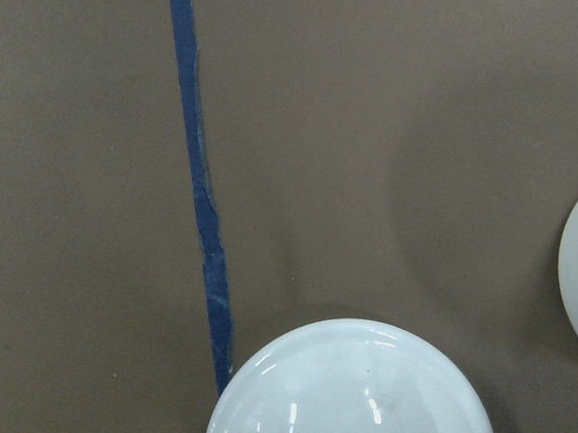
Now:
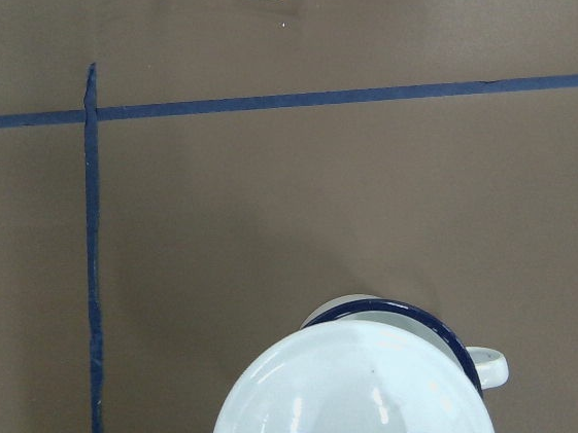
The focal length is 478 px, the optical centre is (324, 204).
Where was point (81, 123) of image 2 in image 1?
out of view
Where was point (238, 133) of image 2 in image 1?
out of view
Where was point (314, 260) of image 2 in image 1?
[573, 102]
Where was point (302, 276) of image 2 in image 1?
[555, 130]
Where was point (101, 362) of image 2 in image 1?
[226, 300]
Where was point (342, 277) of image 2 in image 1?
out of view
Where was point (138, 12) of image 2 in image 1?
out of view
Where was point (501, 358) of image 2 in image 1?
out of view
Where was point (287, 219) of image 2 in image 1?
[518, 38]
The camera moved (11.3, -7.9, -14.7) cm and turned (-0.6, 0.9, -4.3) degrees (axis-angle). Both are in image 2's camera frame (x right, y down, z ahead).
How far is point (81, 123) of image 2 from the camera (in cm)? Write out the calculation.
Same point in image 1: out of view, so can't triangulate
Estimated depth ≈ 35.6 cm
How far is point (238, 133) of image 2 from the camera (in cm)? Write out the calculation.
Same point in image 1: out of view, so can't triangulate
Estimated depth ≈ 35.8 cm
